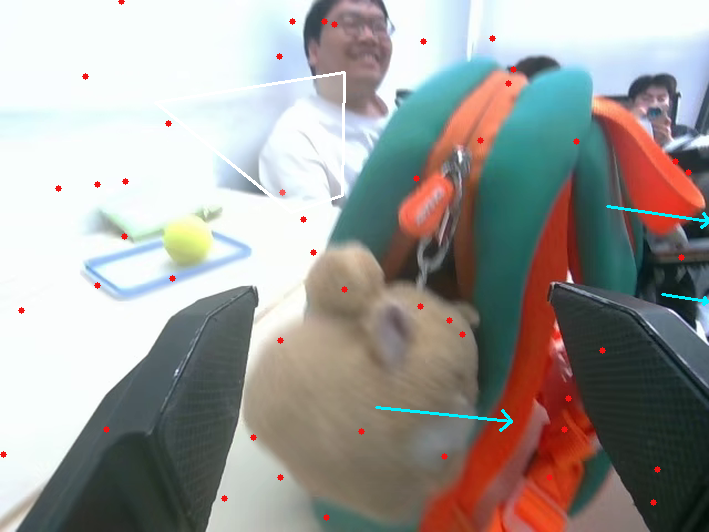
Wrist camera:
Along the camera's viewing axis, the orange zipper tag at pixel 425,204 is 12.0 cm out.
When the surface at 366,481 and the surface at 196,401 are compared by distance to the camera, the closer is the surface at 196,401.
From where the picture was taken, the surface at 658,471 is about 6.7 cm away.
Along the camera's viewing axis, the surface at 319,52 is 91.3 cm out.
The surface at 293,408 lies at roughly 11.8 cm from the camera.
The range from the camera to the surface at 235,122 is 87.7 cm.
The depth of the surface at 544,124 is 12.4 cm.
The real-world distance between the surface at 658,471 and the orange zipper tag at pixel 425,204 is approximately 7.7 cm.
